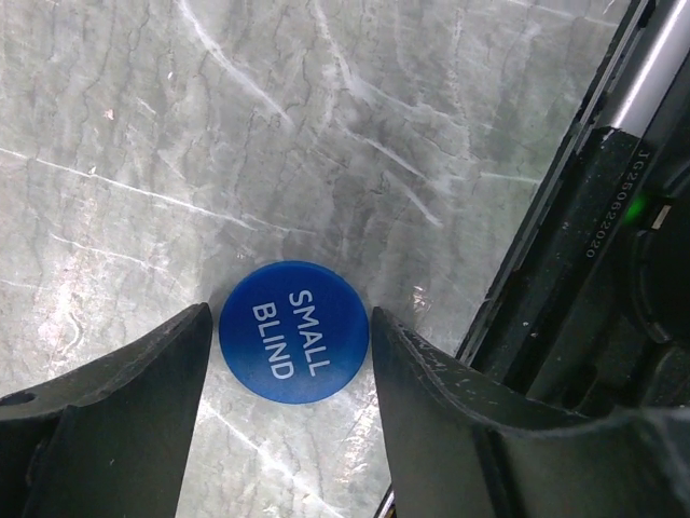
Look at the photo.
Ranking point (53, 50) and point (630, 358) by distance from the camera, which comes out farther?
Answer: Point (630, 358).
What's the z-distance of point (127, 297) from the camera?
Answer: 14.9 centimetres.
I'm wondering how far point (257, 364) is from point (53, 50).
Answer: 11.2 centimetres.
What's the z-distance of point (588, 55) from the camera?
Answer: 13.9 centimetres.
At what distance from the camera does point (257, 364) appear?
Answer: 14.5 centimetres.
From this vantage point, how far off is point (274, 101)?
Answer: 13.7 centimetres.
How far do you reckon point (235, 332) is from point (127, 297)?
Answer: 4.0 centimetres.
